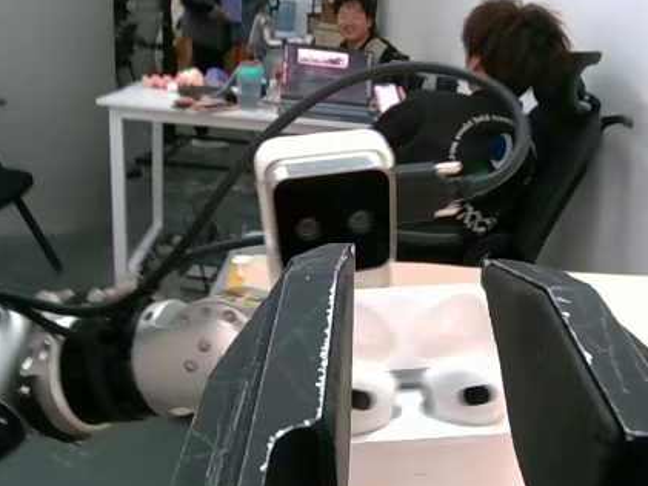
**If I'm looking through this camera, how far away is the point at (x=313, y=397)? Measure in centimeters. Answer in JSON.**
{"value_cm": 6.1}

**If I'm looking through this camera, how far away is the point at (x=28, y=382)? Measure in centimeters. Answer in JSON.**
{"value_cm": 30.3}

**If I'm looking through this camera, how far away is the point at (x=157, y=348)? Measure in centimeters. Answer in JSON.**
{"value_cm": 28.8}

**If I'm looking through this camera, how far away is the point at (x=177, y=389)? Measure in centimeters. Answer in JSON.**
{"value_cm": 29.1}

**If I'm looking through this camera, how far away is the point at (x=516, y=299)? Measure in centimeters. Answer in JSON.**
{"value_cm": 8.3}

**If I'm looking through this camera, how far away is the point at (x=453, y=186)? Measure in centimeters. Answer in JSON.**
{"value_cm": 22.8}

